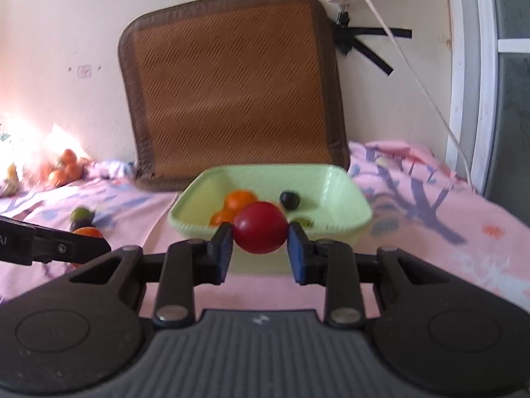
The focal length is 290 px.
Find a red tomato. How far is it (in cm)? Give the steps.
Pixel: (260, 229)
Opposite edges: (239, 245), (281, 211)
Apparent span = sqrt((281 - 239)^2 + (245 - 211)^2) = 54 px
Real span ≈ 2.6 cm
Depth = focal length * real span / apparent span = 290 * 2.6 / 54 = 14.0 cm
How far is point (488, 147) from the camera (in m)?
0.411
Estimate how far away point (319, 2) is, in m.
0.457
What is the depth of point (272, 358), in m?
0.044
